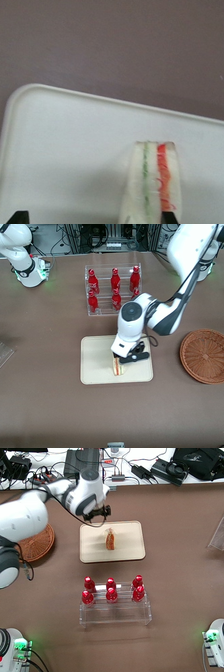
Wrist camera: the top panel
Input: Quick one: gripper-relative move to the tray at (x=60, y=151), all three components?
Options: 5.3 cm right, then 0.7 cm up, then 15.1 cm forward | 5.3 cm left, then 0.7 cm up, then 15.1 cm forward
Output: 5.3 cm left, then 0.7 cm up, then 15.1 cm forward
